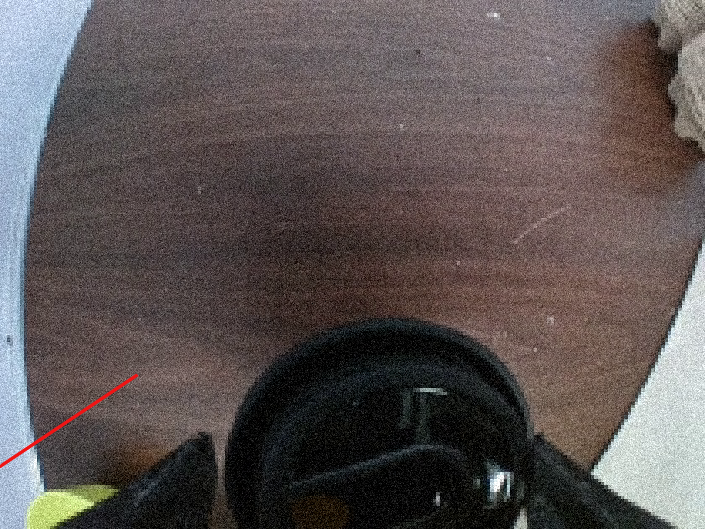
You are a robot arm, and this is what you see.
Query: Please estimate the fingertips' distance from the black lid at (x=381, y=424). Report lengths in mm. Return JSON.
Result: {"result_mm": 20}
